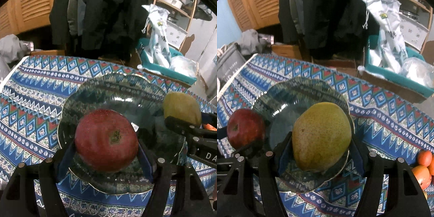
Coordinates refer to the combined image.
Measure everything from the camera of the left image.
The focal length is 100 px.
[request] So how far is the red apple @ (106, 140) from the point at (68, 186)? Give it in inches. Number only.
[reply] 5.8
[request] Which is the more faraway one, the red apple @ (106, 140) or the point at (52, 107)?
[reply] point at (52, 107)
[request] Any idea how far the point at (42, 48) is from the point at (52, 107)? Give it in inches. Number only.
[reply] 27.9
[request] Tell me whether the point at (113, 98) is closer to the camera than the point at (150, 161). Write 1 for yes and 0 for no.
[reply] 0
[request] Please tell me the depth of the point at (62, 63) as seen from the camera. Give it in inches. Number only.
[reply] 10.7
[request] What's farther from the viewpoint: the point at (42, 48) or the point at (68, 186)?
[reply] point at (42, 48)
